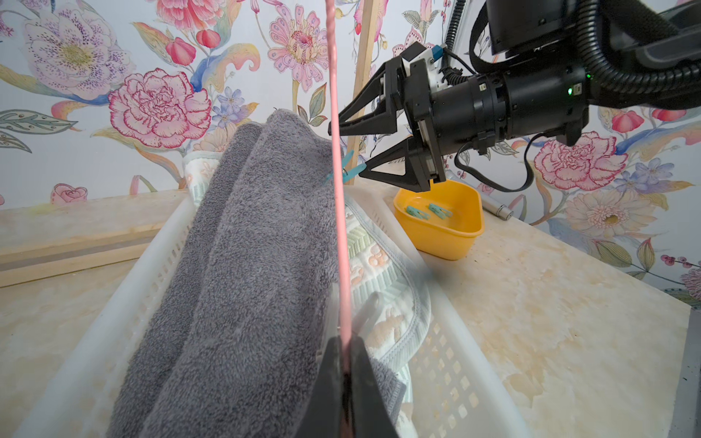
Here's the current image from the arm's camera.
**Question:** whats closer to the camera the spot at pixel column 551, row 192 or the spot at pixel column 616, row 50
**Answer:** The spot at pixel column 616, row 50

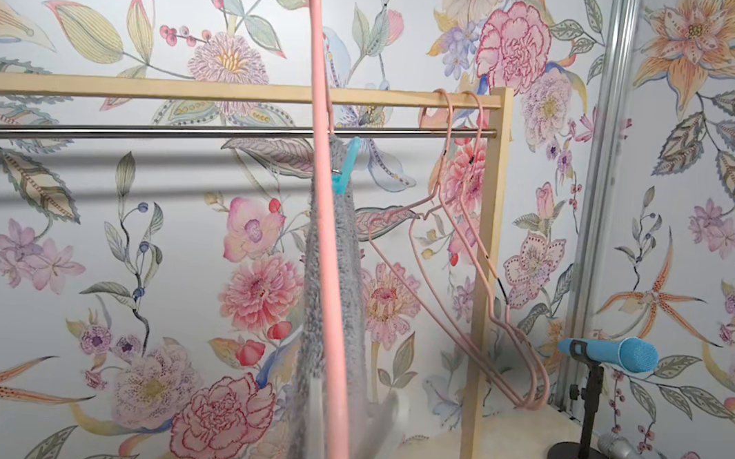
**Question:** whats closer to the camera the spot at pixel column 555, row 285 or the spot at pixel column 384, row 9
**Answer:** The spot at pixel column 384, row 9

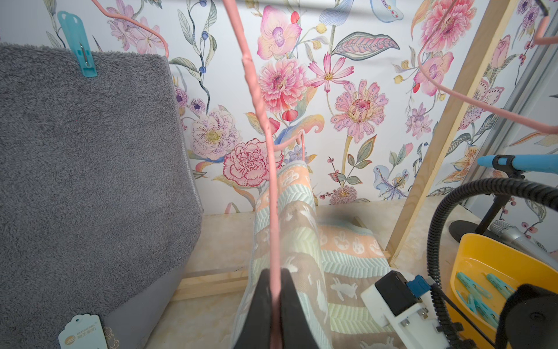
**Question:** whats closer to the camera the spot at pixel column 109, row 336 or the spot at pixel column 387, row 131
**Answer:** The spot at pixel column 109, row 336

